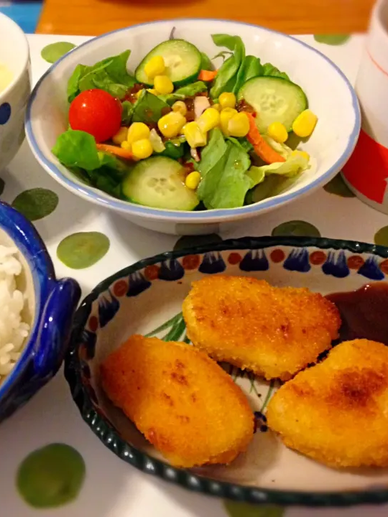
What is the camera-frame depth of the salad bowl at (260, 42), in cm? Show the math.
Edge pixels: (25, 122), (361, 122)
Physical span across the view: about 17.2 cm
Span in pixels = 361 - 25 = 336 px
Focal length: about 620 px
Distance from the camera = focal length * physical span / span in pixels = 620 * 17.2 / 336 = 31.7 cm
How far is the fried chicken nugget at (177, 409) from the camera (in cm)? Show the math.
Edge pixels: (125, 341), (234, 459)
Physical span across the view: about 6.0 cm
Span in pixels = sqrt((234 - 125)^2 + (459 - 341)^2) = 161 px
Distance from the camera = focal length * physical span / span in pixels = 620 * 6.0 / 161 = 23.1 cm
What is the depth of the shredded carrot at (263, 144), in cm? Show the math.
Edge pixels: (241, 112), (278, 162)
Physical span across the view: about 3.2 cm
Span in pixels = sqrt((278 - 241)^2 + (162 - 112)^2) = 62 px
Distance from the camera = focal length * physical span / span in pixels = 620 * 3.2 / 62 = 32.0 cm
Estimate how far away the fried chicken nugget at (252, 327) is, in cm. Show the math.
Edge pixels: (182, 304), (338, 336)
Physical span across the view: about 6.6 cm
Span in pixels = sqrt((338 - 182)^2 + (336 - 304)^2) = 159 px
Distance from the camera = focal length * physical span / span in pixels = 620 * 6.6 / 159 = 25.7 cm
